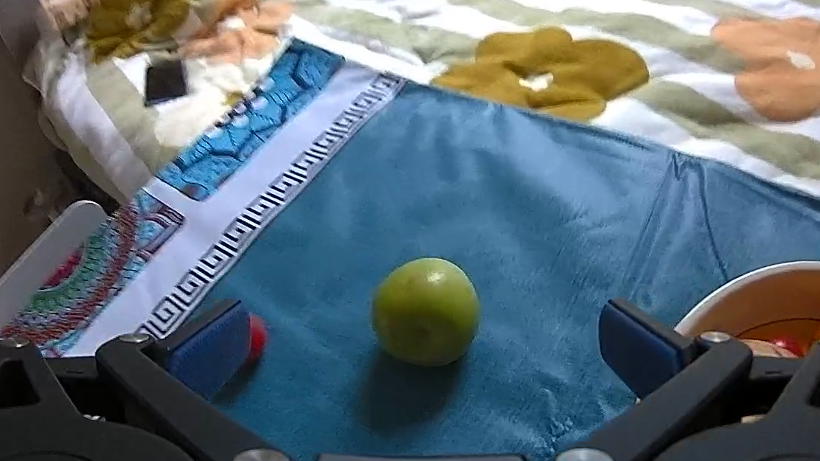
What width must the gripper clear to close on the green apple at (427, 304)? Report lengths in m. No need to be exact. Around 0.05 meters, I'd say.
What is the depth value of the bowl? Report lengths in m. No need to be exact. That's 0.24 meters.
